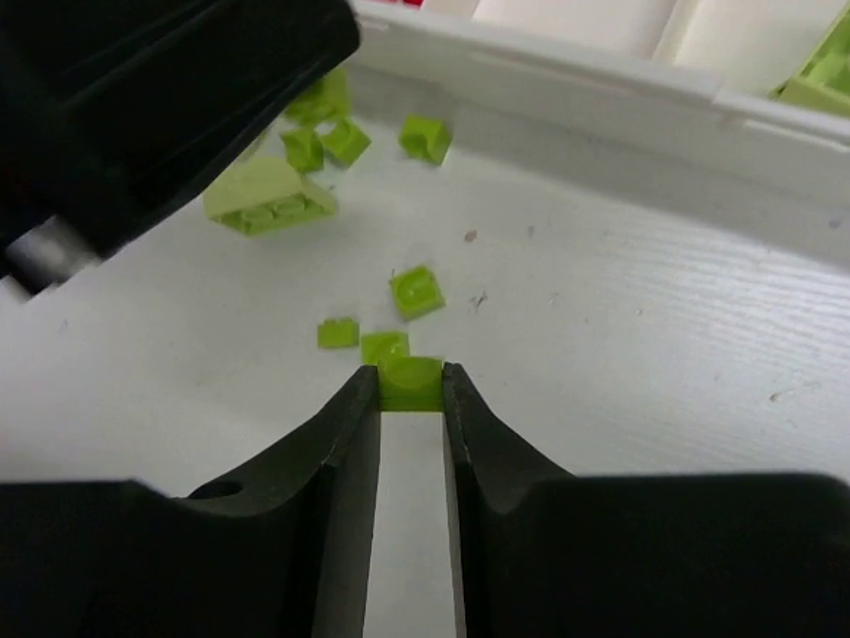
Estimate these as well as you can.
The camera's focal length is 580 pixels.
Width across the tiny lime brick @ [416, 290], please.
a) 82 millimetres b) 17 millimetres c) 38 millimetres
Answer: b) 17 millimetres
How far off is the small lime-green lego @ [259, 196] from whoever took this picture?
a) 117 millimetres b) 235 millimetres c) 59 millimetres
Answer: b) 235 millimetres
